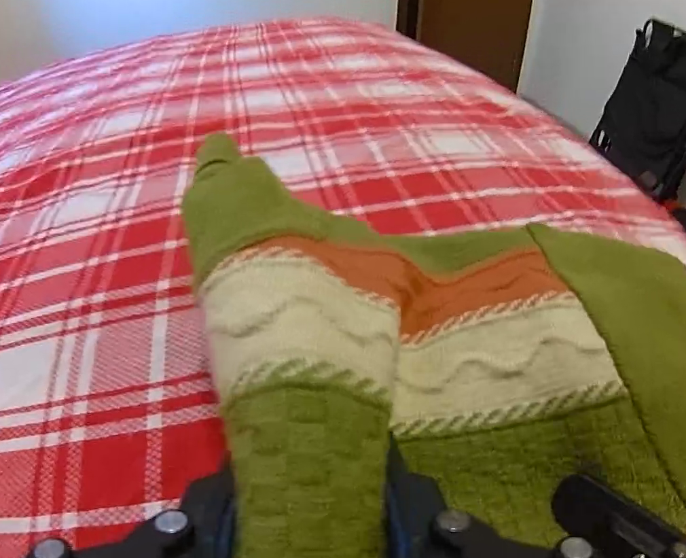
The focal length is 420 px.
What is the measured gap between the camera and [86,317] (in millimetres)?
197

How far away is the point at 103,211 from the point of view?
27.7cm

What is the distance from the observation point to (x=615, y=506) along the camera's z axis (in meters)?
0.084

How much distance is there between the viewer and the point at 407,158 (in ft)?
1.116

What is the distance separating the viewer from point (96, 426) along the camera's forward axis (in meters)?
0.151

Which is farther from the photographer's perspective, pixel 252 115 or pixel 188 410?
pixel 252 115

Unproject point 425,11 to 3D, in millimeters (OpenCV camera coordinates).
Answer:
(459, -1446, 1878)

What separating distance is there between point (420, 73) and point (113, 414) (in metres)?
0.596

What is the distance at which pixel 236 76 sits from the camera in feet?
1.772

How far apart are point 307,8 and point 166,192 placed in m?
2.056

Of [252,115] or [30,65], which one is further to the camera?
[30,65]

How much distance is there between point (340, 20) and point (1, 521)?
122.9cm

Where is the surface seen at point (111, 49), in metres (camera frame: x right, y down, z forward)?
(-0.651, -0.705, 0.957)

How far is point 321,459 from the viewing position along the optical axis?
3.16 inches

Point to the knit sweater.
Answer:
[461,342]

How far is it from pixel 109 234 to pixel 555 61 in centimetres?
267.8

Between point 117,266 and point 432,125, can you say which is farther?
point 432,125

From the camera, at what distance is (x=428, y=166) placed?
33.2 centimetres
